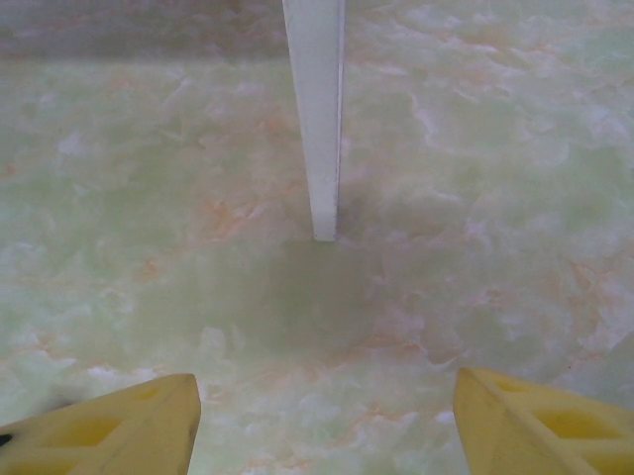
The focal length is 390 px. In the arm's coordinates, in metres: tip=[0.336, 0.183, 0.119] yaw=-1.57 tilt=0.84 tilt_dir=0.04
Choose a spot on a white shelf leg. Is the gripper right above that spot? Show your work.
White shelf leg: at (315, 22)
Where the gripper would land: (335, 397)
Error right in the image ≈ 0.001 m
Error up in the image ≈ 0.073 m
Image right, in the arm's axes = (cos(yaw), sin(yaw)) = (cos(-1.57), sin(-1.57)) = (0.001, -1.000)
Image up, in the arm's axes = (-sin(yaw), cos(yaw)) = (1.000, 0.001)
Move = error right × image right + error up × image up = 0.001 × (0.001, -1.000) + 0.073 × (1.000, 0.001) = (0.073, -0.001) m
Target = tip + move = (0.336, 0.183) + (0.073, -0.001) = (0.409, 0.182) m
Length of the move = √(0.073² + (-0.001)²) = 0.073 m
Lined up (within 0.02 m)? 0.073 ≥ 0.02, so no
